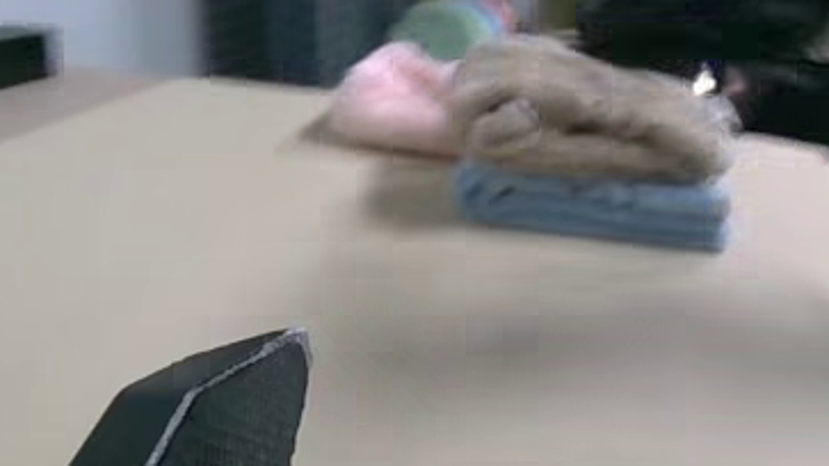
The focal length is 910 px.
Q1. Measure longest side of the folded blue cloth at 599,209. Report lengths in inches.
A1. 5.7 inches

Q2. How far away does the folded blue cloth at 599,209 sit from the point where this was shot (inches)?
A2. 19.2 inches

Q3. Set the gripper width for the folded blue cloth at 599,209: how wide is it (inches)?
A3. 1.3 inches

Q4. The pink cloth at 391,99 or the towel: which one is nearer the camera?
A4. the towel

